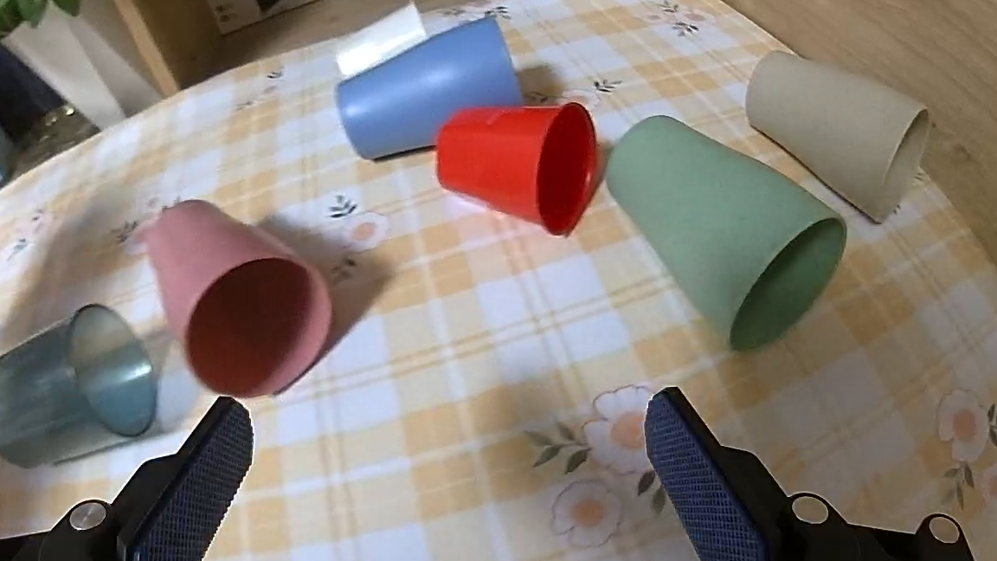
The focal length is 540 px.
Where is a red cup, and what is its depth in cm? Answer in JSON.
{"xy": [527, 162], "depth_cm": 23.3}
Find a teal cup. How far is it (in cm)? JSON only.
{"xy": [743, 240], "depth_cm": 17.2}
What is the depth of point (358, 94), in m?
0.303
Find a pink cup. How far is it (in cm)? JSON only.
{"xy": [247, 310], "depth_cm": 26.5}
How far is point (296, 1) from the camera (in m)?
0.632
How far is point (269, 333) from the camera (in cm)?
25.7
